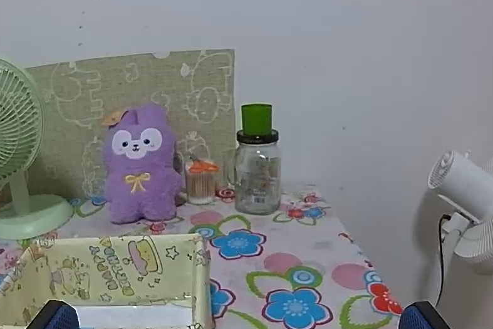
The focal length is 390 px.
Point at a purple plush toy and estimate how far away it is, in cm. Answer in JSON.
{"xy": [138, 151], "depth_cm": 65.4}
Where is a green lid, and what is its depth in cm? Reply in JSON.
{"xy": [257, 116], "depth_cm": 62.1}
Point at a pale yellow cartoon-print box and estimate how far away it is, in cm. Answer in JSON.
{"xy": [128, 269], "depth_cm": 40.4}
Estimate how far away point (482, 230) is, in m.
0.674
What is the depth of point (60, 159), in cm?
74.4
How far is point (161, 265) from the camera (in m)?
0.405
